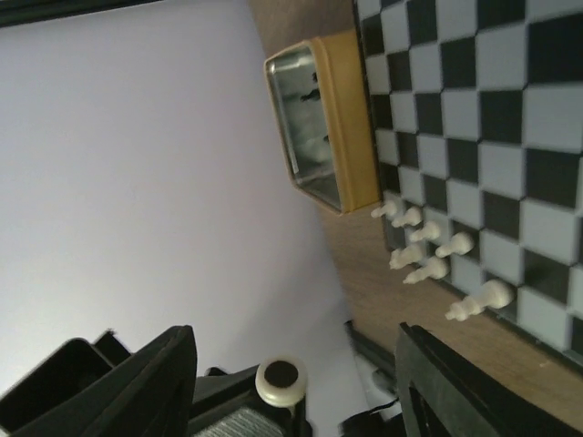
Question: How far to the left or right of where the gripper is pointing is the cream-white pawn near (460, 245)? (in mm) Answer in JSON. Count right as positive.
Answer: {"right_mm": 128}

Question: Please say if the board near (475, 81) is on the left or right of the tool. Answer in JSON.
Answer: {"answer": "right"}

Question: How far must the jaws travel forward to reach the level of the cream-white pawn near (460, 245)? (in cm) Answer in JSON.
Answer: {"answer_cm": 16.8}

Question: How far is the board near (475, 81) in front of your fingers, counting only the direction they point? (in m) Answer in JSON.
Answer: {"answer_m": 0.162}

